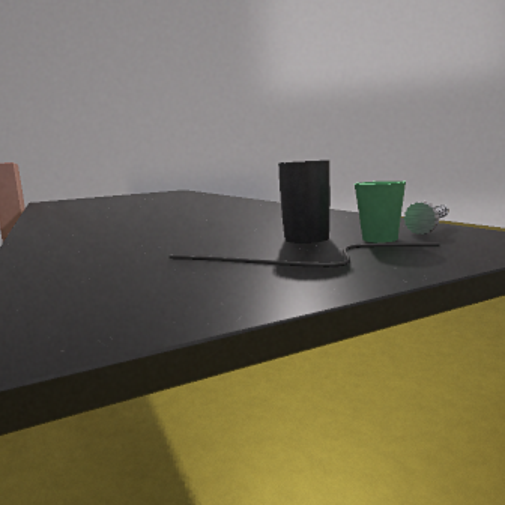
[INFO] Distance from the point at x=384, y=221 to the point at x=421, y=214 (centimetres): 8
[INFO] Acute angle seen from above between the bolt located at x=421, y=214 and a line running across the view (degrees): 46
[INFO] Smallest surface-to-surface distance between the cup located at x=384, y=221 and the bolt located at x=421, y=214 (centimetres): 3
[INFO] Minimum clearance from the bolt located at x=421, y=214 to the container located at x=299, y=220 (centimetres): 11
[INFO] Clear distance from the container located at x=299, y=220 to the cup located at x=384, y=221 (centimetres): 3
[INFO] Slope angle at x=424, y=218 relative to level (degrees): 90
